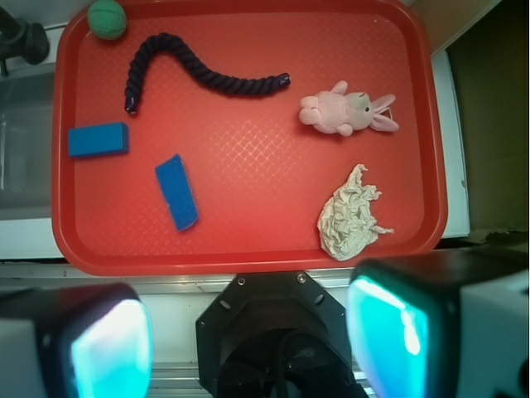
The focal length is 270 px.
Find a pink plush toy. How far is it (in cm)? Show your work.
Position in the image: (346, 111)
Opposite edges: (344, 81), (350, 134)
Apparent span = sqrt((350 - 344)^2 + (134 - 81)^2) = 53 px
Actual span: about 5.3 cm
Distance from the camera = focal length * actual span / apparent span = 270 * 5.3 / 53 = 27.0 cm
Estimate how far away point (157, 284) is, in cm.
28.0
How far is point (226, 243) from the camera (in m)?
0.284
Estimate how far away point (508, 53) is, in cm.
21.5
